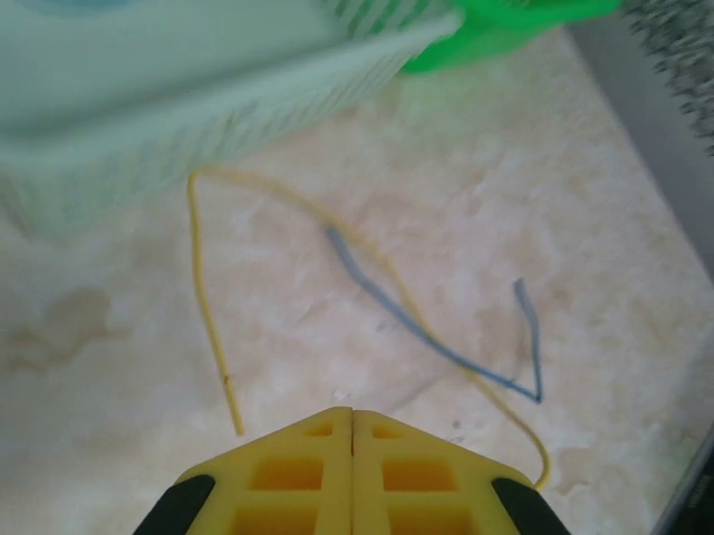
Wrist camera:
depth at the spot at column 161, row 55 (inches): 9.6
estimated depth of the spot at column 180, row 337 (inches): 8.0
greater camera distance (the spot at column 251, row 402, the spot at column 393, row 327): spot at column 393, row 327
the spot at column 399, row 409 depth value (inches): 9.6
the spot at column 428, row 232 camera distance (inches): 11.9
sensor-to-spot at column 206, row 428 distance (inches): 7.7
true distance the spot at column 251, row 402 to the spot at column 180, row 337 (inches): 1.8
